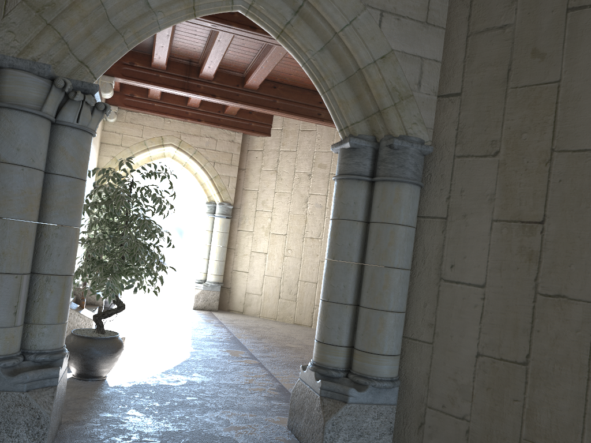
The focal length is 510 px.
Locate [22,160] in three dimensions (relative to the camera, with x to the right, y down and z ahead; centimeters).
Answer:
(-117, -36, 218)

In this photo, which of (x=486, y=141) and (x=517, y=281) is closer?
(x=517, y=281)

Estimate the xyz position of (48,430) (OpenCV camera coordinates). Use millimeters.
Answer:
(-1072, 805, 2221)

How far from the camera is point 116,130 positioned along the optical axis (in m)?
7.77

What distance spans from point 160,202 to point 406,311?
6.64ft

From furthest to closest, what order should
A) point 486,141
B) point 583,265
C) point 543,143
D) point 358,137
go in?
point 358,137 → point 486,141 → point 543,143 → point 583,265

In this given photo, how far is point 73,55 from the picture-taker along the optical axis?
239 cm

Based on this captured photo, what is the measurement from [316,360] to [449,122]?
151 cm

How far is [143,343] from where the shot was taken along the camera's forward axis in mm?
5080

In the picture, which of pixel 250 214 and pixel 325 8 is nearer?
pixel 325 8

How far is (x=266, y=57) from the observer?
5.57 meters

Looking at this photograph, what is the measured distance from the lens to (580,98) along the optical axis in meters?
2.36

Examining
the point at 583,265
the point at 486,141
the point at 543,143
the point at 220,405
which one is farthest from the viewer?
the point at 220,405

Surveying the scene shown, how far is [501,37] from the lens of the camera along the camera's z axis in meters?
2.66

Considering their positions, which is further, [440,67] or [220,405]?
[220,405]

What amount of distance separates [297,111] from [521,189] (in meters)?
4.82

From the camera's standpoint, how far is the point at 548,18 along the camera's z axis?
250cm

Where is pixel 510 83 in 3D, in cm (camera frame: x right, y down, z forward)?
(109, -82, 260)

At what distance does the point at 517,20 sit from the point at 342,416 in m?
2.22

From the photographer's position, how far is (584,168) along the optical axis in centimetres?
232

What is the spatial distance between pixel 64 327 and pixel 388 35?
2.22m

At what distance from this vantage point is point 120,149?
779cm

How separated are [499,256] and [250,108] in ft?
16.2
